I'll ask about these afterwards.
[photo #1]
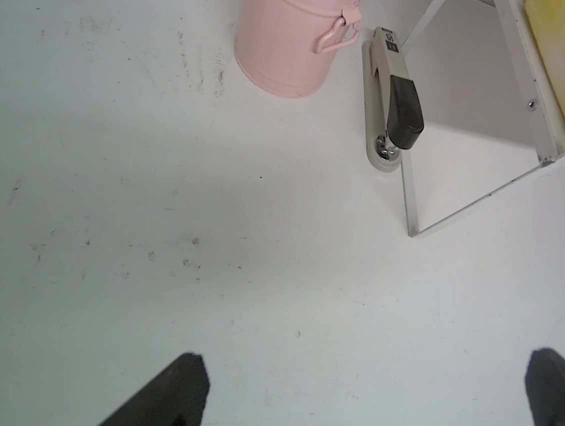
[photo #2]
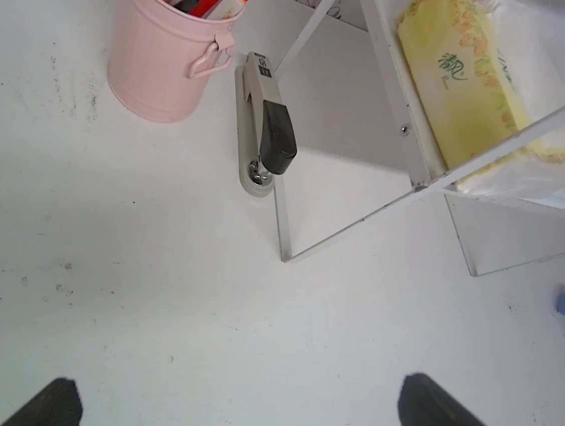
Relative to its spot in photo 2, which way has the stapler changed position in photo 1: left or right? Right.
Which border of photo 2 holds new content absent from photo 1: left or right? Right.
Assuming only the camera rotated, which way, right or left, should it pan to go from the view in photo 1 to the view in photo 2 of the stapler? Right.
